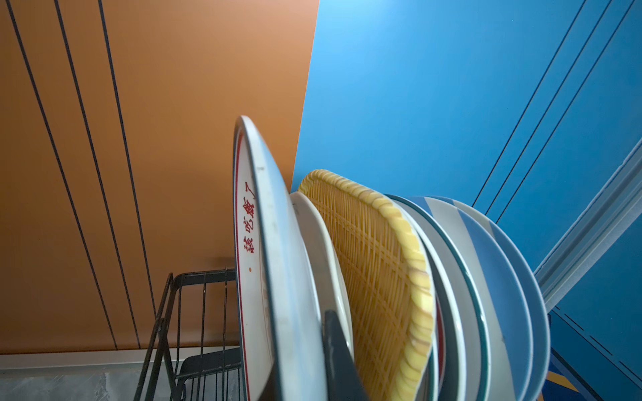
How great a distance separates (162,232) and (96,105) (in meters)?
0.166

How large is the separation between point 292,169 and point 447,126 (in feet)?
0.753

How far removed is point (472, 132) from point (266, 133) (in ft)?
0.984

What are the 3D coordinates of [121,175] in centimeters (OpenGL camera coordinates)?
(-24.5, 2.4, -28.6)

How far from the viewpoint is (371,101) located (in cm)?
29.0

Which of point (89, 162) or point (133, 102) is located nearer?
point (133, 102)

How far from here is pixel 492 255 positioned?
0.178m

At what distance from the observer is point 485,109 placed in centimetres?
31.9

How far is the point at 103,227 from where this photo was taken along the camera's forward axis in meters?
0.312

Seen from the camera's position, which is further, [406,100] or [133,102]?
[406,100]

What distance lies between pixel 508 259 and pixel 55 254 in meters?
0.538

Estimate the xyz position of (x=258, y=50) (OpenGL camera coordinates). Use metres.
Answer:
(-0.061, 0.149, -0.248)

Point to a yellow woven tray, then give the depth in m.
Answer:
(376, 278), 0.147 m

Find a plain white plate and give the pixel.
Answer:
(320,243)

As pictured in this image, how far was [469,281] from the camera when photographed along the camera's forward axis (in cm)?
14.7

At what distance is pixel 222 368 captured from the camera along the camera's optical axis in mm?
370

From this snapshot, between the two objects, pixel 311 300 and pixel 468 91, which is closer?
pixel 311 300

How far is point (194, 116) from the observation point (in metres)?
0.268

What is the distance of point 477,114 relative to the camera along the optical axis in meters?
0.321
